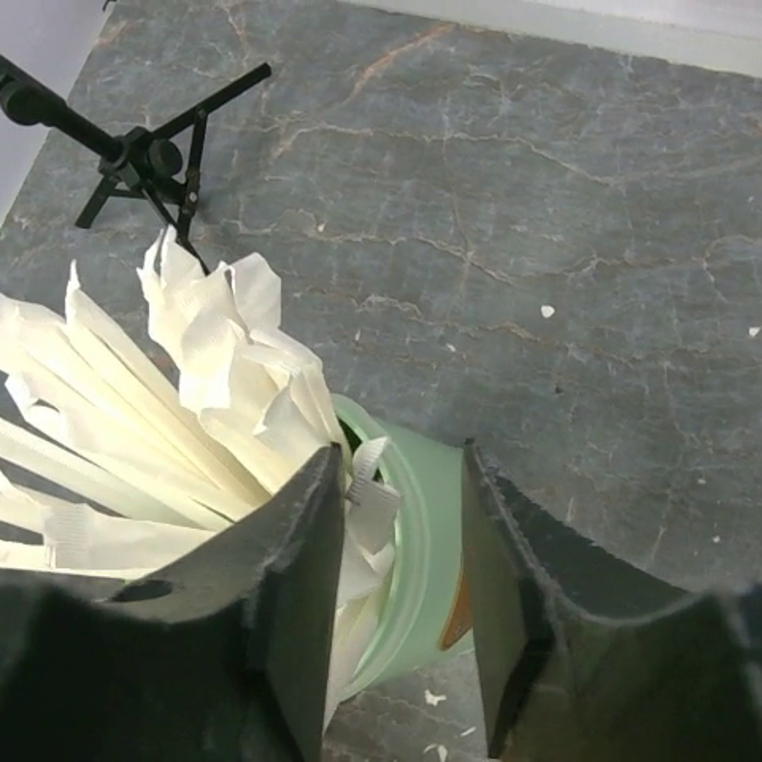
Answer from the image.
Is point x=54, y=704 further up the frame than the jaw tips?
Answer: No.
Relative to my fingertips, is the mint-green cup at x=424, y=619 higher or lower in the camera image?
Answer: The mint-green cup at x=424, y=619 is lower in the camera image.
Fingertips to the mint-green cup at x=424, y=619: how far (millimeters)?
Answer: It measures 95 mm.
